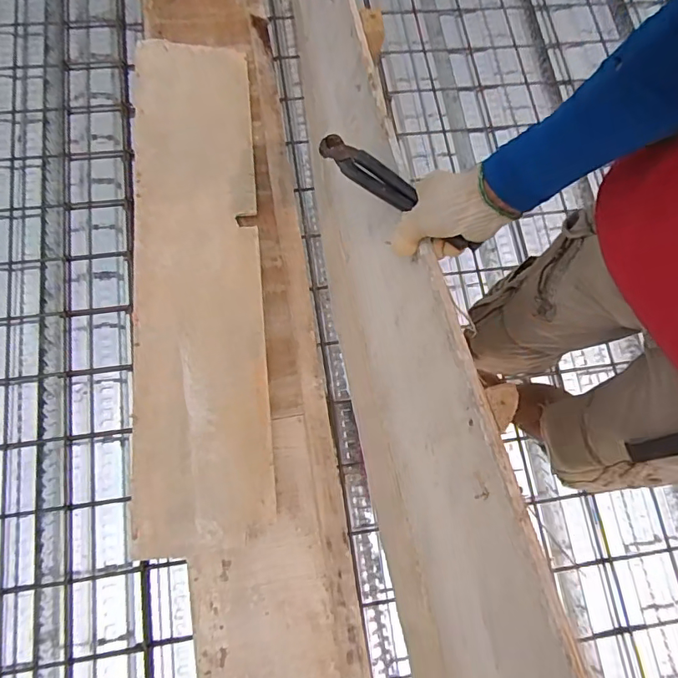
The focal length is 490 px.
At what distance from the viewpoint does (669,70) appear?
35.3 cm

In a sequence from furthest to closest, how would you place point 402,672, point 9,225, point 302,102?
point 302,102 > point 9,225 > point 402,672

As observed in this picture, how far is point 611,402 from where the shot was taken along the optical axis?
628 millimetres

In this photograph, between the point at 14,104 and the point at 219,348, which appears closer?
the point at 219,348

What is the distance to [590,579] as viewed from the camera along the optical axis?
3.707ft

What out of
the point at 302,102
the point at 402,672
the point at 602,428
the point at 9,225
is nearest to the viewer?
the point at 602,428

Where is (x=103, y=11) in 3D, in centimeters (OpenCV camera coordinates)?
(-72.2, -100.3, 150.5)

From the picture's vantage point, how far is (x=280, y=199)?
1276 mm

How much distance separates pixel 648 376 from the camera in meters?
0.573

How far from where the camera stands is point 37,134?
1377 mm

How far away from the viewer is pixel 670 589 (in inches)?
46.24

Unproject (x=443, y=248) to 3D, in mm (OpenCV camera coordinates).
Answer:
(124, -107, 581)

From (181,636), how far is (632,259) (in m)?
1.079

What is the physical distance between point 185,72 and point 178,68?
0.078 feet

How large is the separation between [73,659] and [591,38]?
2.161 meters

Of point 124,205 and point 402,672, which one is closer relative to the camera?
point 402,672

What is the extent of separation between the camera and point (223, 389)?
110.9 cm

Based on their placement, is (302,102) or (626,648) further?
(302,102)

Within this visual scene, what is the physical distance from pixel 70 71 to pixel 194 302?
85.4 cm

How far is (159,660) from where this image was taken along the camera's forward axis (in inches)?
40.97

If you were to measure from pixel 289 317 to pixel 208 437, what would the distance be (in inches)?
13.26

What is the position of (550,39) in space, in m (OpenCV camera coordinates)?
(0.659, -0.931, 1.530)

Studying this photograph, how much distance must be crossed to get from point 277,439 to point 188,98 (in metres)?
0.958
